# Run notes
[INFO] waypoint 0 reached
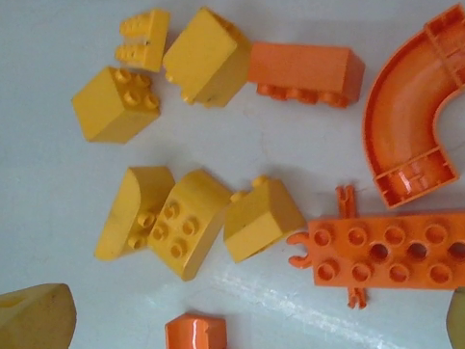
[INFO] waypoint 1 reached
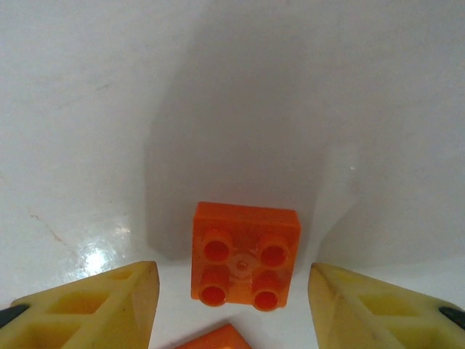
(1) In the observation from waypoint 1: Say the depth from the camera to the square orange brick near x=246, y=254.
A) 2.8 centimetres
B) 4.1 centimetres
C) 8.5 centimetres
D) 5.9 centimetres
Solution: C) 8.5 centimetres
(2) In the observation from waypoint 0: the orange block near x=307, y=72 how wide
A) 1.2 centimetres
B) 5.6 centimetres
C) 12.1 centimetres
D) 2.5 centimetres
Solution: D) 2.5 centimetres
